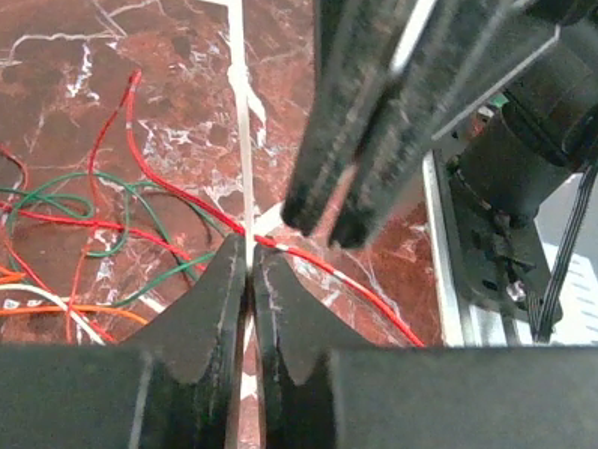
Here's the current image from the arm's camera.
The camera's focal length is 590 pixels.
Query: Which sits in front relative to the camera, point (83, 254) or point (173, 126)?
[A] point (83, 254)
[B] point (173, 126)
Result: [A] point (83, 254)
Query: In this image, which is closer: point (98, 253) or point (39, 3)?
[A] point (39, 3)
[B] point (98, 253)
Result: [B] point (98, 253)
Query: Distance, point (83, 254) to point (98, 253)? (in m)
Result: 0.007 m
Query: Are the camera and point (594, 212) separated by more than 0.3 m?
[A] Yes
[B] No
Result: [A] Yes
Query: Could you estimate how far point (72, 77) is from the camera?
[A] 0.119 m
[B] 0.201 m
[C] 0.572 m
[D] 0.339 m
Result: [D] 0.339 m
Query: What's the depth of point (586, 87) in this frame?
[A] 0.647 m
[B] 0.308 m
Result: [B] 0.308 m
